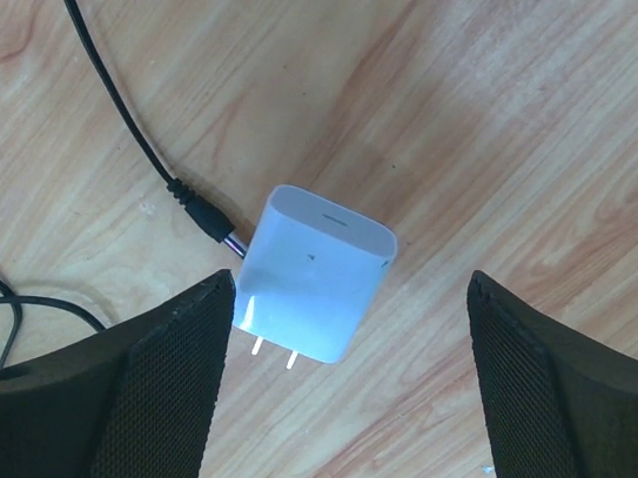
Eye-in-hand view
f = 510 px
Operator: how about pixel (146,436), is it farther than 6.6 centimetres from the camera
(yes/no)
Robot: yes
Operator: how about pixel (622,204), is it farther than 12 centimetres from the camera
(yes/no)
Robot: yes
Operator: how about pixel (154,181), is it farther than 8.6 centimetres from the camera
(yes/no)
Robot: yes
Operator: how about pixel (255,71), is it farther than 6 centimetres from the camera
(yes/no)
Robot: yes
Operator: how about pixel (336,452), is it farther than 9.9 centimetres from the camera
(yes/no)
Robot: yes
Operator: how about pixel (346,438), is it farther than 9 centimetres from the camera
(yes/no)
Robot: yes
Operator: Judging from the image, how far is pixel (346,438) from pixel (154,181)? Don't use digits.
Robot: thirteen centimetres
